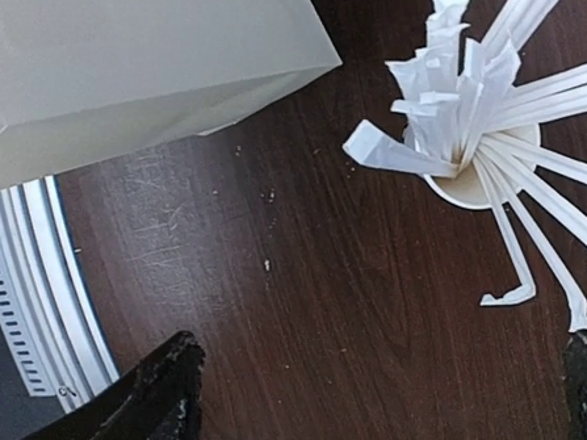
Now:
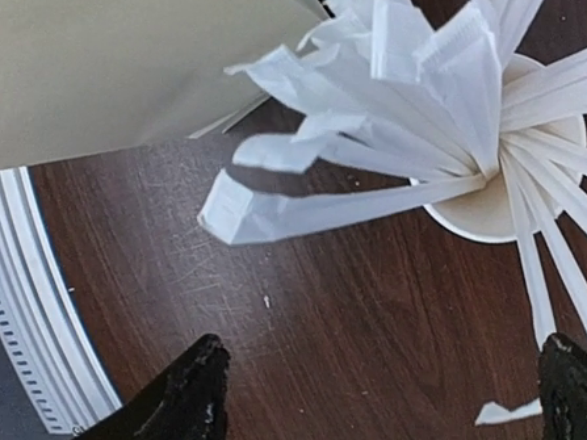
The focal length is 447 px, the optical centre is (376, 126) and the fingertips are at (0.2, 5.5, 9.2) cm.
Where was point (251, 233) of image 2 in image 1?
[372, 159]
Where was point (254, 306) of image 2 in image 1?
[255, 269]
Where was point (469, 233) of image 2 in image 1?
[456, 200]
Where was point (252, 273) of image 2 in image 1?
[257, 240]
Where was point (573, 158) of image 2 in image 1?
[528, 153]
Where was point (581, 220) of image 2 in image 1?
[535, 194]
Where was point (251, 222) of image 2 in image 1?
[375, 152]
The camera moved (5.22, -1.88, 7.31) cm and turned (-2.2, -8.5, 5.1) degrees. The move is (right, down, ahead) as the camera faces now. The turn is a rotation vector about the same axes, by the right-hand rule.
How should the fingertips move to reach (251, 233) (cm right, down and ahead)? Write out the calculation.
Match in image 1: (372, 159)
Lens distortion: small
Without the rotation = (372, 159) rotated by (2.2, 8.5, -5.1) degrees = (441, 139)
Disparity in x = 441 − 251 = 190 px
Pixels from centre = 441 − 376 = 65 px
Depth = (focal length × move right − pixels from centre × move ahead) / disparity = (447 × 5.22 − 65 × 7.31) / 190 = (2333.34 − 475.15) / 190 = 1858.19 / 190 = 9.8 cm
Right of the camera ≈ -2.9 cm
Down from the camera ≈ 2.4 cm
From the fingertips = (right, down, depth) − fingertips = (-2.9, 2.4, 9.8) − (0.2, 5.5, 9.2) = (-3.1, -3.1, 0.6) cm
Between the fingers? no
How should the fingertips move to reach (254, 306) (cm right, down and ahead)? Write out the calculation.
Match in image 1: (255, 269)
Lens distortion: significant, but it mostly cancels in the depth
Without the rotation = (255, 269) rotated by (2.2, 8.5, -5.1) degrees = (337, 254)
Disparity in x = 337 − 254 = 83 px
Pixels from centre = 337 − 376 = -39 px
Depth = (focal length × move right − pixels from centre × move ahead) / disparity = (447 × 5.22 − (-39) × 7.31) / 83 = (2333.34 − (-285.09)) / 83 = 2618.43 / 83 = 31.5 cm
Right of the camera ≈ -9.4 cm
Down from the camera ≈ 13.8 cm
From the fingertips = (right, down, depth) − fingertips = (-9.4, 13.8, 31.5) − (0.2, 5.5, 9.2) = (-9.6, 8.3, 22.3) cm
Between the fingers? no
